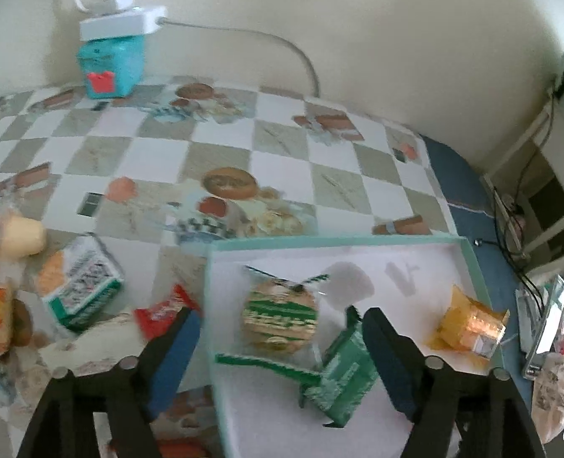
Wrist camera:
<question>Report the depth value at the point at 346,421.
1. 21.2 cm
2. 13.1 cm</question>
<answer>2. 13.1 cm</answer>
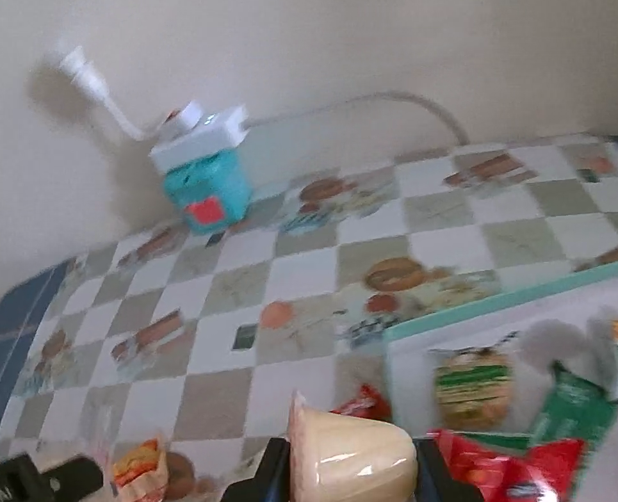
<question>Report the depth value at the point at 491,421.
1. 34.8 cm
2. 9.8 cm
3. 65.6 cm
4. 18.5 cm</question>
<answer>4. 18.5 cm</answer>
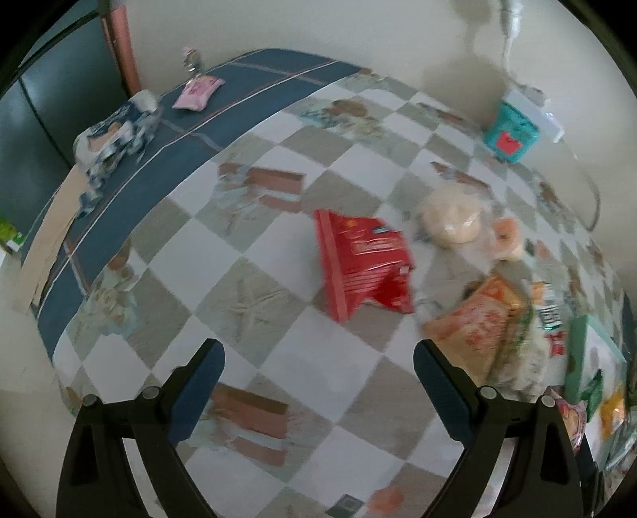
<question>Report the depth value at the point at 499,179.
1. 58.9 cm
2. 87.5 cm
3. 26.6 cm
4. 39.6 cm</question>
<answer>3. 26.6 cm</answer>
